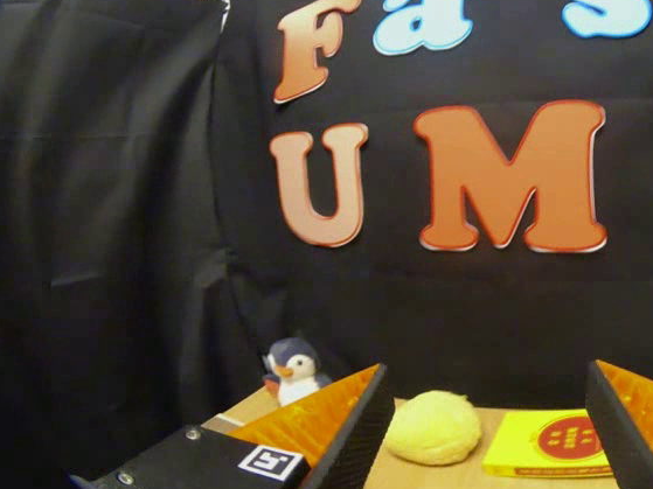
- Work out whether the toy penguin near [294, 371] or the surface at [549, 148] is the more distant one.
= toy penguin near [294, 371]
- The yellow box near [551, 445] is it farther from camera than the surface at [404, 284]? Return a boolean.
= false
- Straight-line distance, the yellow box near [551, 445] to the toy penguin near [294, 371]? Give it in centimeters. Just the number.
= 49.6
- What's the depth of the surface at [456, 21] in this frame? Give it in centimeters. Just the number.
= 65.6
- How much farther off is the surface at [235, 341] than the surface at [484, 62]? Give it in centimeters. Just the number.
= 59.9
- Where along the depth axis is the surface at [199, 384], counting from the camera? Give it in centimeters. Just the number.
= 114.8
